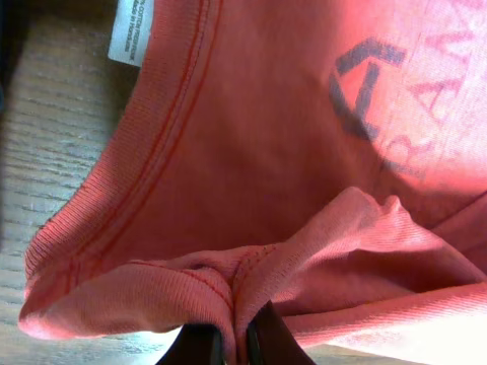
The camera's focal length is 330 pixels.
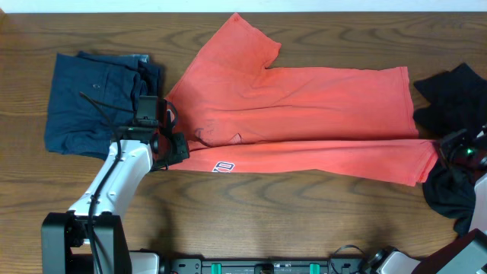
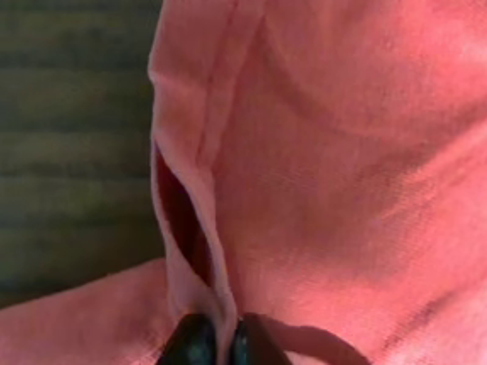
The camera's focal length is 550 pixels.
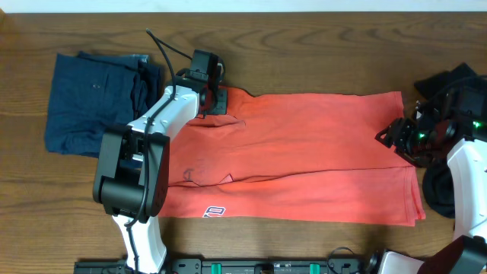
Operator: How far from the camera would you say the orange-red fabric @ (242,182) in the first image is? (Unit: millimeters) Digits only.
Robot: 130
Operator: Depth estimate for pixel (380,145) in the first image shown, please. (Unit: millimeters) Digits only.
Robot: 138
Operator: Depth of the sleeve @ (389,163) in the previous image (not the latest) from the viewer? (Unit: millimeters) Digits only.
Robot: 111
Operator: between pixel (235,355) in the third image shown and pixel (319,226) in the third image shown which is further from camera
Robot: pixel (319,226) in the third image shown
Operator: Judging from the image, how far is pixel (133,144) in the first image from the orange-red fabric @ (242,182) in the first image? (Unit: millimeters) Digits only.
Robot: 43
